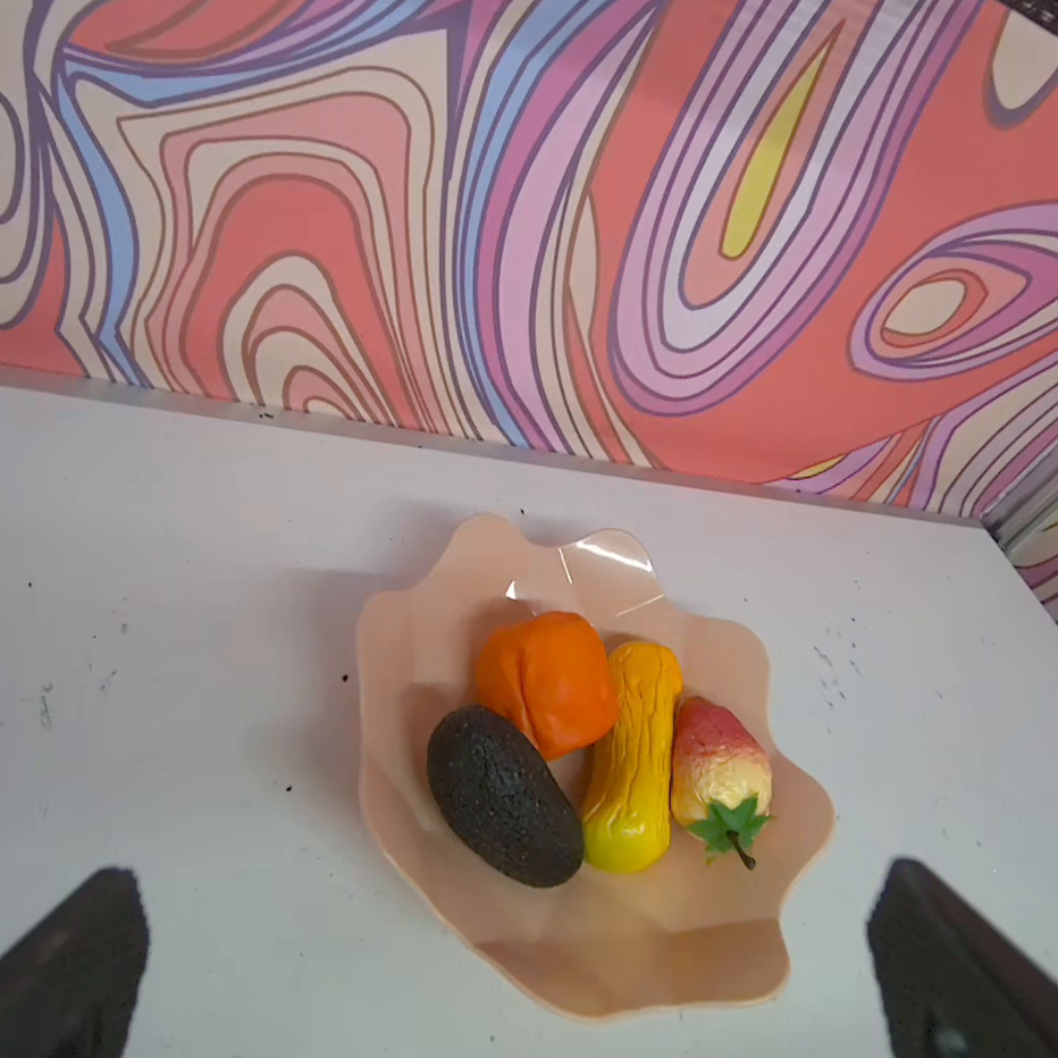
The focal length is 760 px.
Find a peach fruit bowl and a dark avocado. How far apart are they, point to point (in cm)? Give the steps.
Peach fruit bowl: at (639, 951), depth ≈ 34.3 cm
Dark avocado: at (503, 798), depth ≈ 33.9 cm
Gap in the image plane ≈ 9.0 cm
Depth gap = 34.3 - 33.9 = 0.4 cm
Total distance = √(gap in the image plane² + depth gap²) = √(9.0² + 0.4²) = 9.0 cm
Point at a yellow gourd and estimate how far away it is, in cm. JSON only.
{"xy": [634, 756], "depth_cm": 38.8}
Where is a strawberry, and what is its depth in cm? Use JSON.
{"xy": [719, 767], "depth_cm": 37.2}
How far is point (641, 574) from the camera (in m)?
0.474
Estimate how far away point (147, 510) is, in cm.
45.3
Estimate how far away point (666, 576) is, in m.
0.567
